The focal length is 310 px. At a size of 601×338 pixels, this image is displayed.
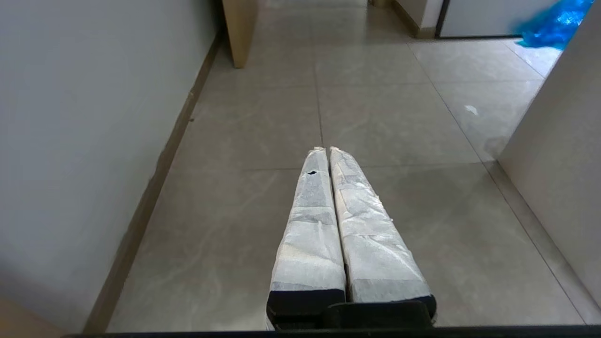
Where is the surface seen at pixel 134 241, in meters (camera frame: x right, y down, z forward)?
(-0.502, 0.204, 0.933)

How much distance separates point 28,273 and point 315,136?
3.265 feet

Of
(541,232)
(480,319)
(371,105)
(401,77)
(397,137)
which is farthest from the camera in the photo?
(401,77)

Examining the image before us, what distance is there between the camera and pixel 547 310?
0.792 meters

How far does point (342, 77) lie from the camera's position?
166.6 centimetres

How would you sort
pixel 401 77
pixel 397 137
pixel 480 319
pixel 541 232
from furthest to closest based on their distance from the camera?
pixel 401 77
pixel 397 137
pixel 541 232
pixel 480 319

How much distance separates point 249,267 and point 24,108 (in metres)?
0.628

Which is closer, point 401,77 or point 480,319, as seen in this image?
point 480,319

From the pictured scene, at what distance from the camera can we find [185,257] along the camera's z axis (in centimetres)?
92.0

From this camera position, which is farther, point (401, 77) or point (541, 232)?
point (401, 77)

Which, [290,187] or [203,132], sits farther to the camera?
[203,132]

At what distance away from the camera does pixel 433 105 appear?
1.457 metres

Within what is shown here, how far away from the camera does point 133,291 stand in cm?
84.9

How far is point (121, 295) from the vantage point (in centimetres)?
84.3

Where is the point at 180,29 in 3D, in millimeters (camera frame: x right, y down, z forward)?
(-532, -644, 1357)

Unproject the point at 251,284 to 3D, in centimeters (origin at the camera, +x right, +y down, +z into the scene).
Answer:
(-13.4, 30.7, 85.7)

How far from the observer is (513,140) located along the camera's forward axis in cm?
108.2

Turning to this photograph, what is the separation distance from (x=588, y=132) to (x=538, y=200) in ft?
0.873

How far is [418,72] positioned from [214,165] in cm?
121.6

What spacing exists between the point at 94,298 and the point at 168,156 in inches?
22.59

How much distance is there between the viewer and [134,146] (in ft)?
3.152

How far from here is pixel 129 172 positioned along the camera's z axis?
93.3cm

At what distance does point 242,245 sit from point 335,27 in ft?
5.954
